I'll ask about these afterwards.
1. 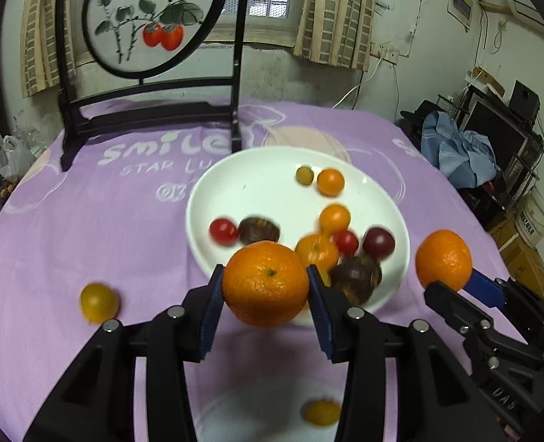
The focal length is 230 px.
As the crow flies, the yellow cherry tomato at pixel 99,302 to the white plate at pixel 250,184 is 227 mm.
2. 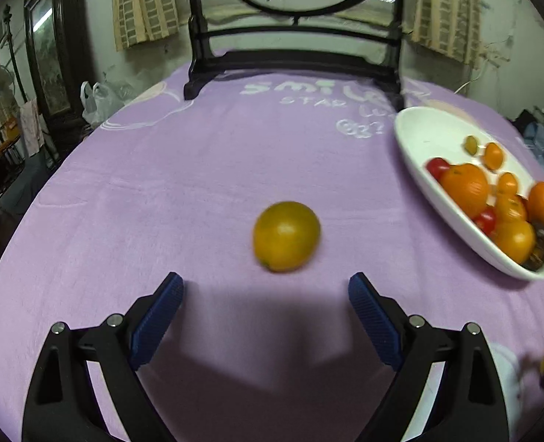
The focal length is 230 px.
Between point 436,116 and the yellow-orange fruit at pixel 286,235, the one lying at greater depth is point 436,116.
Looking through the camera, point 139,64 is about 816 mm away.
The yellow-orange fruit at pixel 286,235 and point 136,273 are 101 mm apart.
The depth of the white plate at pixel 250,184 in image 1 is 296 mm.
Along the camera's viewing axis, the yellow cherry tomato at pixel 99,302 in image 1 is 141 mm out.
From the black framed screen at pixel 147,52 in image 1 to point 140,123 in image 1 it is 137 mm.
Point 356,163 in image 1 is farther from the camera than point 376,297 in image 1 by 178 mm.
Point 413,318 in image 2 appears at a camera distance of 70 mm.
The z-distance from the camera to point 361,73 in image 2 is 300 mm.
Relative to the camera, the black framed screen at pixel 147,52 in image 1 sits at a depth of 245 mm.
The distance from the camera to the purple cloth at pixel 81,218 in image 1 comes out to 218 mm.
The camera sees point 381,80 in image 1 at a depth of 914 mm.
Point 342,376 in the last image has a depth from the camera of 93 mm.
